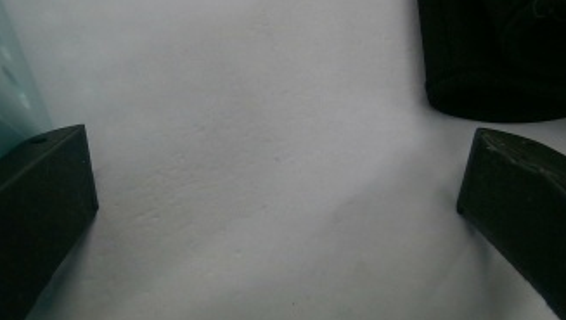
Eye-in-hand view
Input: Tell me the distance from the viewpoint to the surface at <355, 18>. In inches, please.
Output: 4.9 inches
Input: camera to the surface at <63, 253> distance pls
In inches, please.
Output: 2.8 inches
Input: ok so the surface at <28, 96> and the surface at <175, 80>, which one is further away from the camera in this shot
Output: The surface at <175, 80>
Input: Determine whether the surface at <173, 23> is positioned at a distance of less than 10 inches from the camera.
Output: Yes
